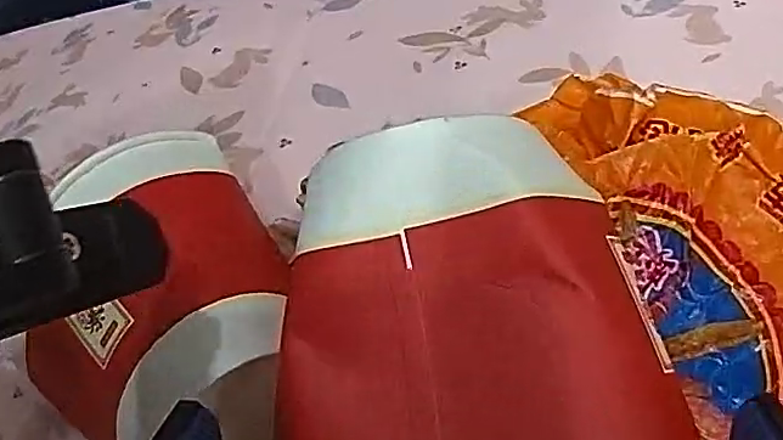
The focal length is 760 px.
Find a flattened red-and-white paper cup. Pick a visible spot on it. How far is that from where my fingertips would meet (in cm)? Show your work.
Where the fingertips would meet: pixel (482, 421), depth ≈ 12.9 cm
Flattened red-and-white paper cup: pixel (485, 407), depth ≈ 12.0 cm
Forward = object depth − fingertip depth = 12.0 − 12.9 = -0.9 cm
Right of the fingertips ≈ 0.0 cm
Down from the fingertips ≈ -0.5 cm
Straight-line distance = √(forward² + right² + down²) = √((-0.9)² + 0.0² + (-0.5)²) = 1.0 cm
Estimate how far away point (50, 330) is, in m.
0.167
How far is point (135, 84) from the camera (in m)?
0.286
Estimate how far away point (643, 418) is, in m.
0.119
